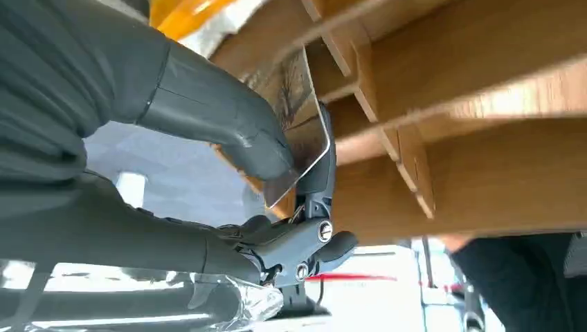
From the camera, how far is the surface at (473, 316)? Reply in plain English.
It's 5.4 feet away.
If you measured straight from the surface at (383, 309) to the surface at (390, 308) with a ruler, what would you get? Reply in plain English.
Looks like 0.4 feet.
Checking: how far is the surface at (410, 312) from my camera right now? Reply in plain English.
Approximately 17.0 feet.
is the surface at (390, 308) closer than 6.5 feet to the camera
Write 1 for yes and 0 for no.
0
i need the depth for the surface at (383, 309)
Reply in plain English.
It's about 16.3 feet away.
